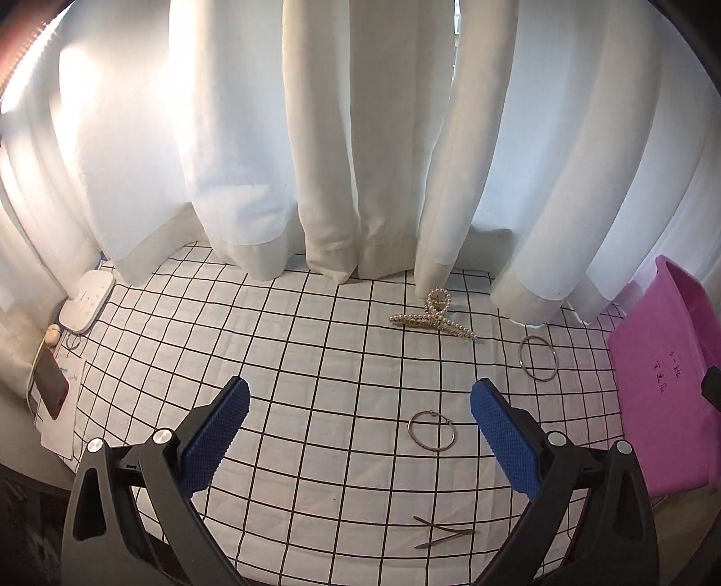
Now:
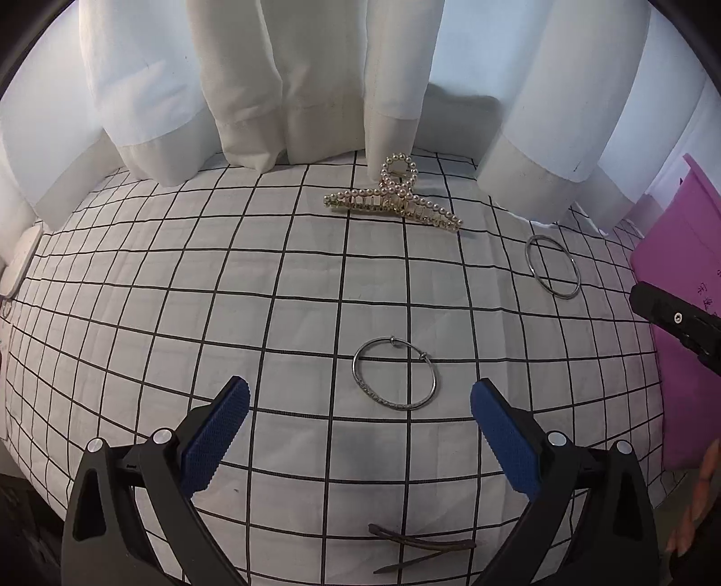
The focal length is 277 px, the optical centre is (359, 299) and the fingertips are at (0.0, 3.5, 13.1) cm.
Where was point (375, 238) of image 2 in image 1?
[421, 346]
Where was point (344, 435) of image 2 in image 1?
[401, 465]
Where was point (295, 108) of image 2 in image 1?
[370, 245]
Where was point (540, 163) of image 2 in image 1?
[533, 291]
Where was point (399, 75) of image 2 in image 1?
[447, 233]
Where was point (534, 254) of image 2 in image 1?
[524, 351]
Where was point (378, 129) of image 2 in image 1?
[427, 267]
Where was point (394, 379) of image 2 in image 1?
[430, 434]
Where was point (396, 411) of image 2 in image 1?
[431, 452]
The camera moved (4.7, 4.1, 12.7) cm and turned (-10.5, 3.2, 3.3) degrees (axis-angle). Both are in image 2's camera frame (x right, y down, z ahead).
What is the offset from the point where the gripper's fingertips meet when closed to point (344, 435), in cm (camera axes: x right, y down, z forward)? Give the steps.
Match in image 1: (401, 465)
Lens distortion: too large to triangulate
Depth by eye ≈ 15.0 cm
Right of the camera ≈ -0.9 cm
Down from the camera ≈ 8.0 cm
Offset = (right, down, depth) − fingertips = (-0.9, 8.0, 15.0) − (0.0, 3.5, 13.1) = (-0.9, 4.5, 1.9) cm
If I closed now, would that point be between the fingertips? no
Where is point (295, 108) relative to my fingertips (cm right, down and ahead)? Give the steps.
Match in image 1: (370, 245)
Lens distortion: too large to triangulate
Depth by eye ≈ 20.0 cm
Right of the camera ≈ -5.8 cm
Down from the camera ≈ -17.1 cm
Offset = (right, down, depth) − fingertips = (-5.8, -17.1, 20.0) − (0.0, 3.5, 13.1) = (-5.8, -20.6, 6.9) cm
If I closed now, would that point be between the fingertips? no
